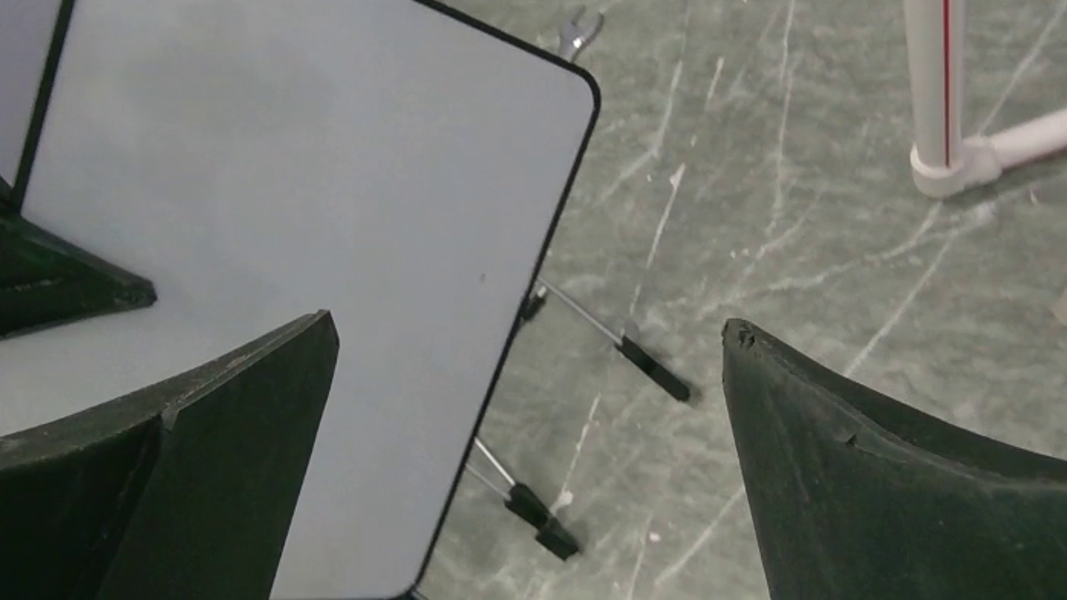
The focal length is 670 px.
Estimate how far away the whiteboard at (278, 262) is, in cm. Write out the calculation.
Real size ≈ 29.0 cm
Edge pixels: (25, 164), (505, 351)
Size in pixels = √((505 - 25)² + (351 - 164)²) = 515 px
Depth = focal length · real size / size in pixels = 670 · 29.0 / 515 = 37.7 cm
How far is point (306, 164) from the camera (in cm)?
37.4
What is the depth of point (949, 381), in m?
0.439
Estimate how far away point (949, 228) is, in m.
0.471
